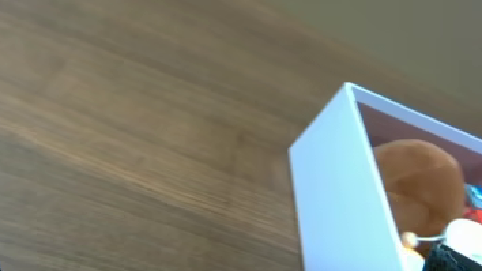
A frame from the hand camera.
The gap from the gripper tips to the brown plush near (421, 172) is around 290 mm.
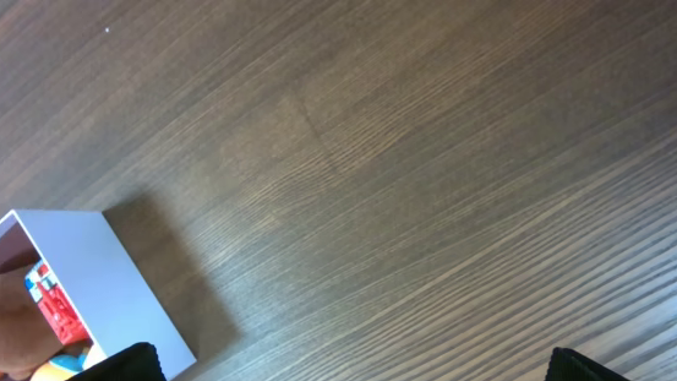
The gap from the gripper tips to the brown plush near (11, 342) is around 412 mm.
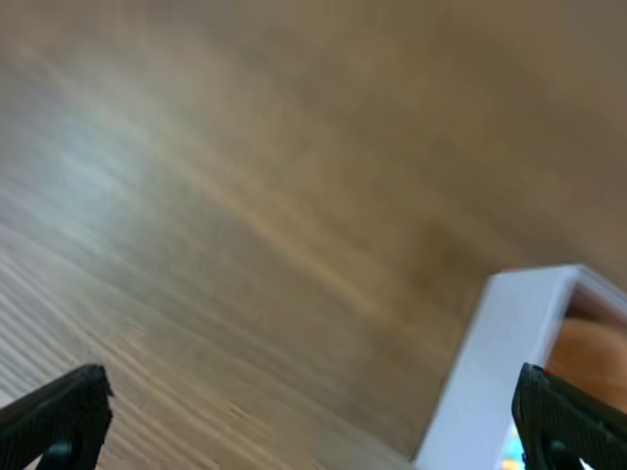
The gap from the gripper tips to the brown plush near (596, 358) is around 329 mm.
